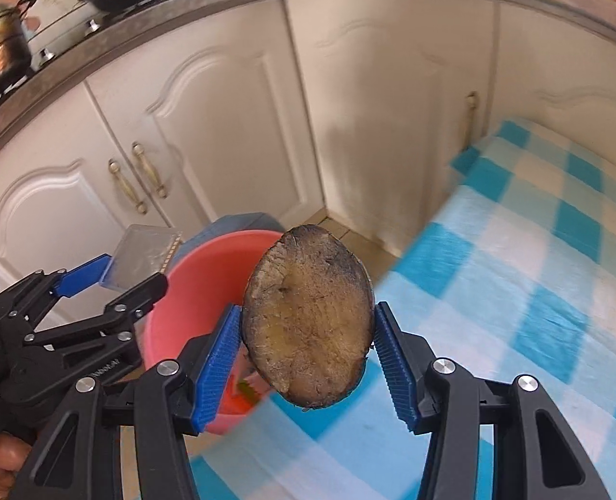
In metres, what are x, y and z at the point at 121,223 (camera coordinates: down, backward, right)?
(-0.047, -0.488, -0.358)

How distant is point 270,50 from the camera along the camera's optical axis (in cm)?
50.8

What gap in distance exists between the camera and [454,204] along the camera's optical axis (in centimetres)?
22.2

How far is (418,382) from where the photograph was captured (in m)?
0.070

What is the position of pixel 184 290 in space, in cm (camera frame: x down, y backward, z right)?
(5.2, -34.2, -15.2)

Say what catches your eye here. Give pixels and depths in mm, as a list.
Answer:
- basin (197,301): 366 mm
- packet (145,262): 199 mm

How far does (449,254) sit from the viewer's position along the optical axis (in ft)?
0.638

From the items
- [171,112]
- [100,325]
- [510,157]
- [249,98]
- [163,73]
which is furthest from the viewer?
[249,98]

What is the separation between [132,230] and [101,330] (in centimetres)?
12.0

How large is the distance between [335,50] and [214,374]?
57.4cm

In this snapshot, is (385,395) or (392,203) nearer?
(385,395)

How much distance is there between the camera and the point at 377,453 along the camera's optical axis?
0.126 m

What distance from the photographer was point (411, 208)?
63.0cm

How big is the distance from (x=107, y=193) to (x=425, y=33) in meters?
0.589

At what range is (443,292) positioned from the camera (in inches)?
7.01

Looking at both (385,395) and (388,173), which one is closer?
(385,395)

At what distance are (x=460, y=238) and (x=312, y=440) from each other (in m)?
0.169

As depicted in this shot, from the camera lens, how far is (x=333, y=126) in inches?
25.15
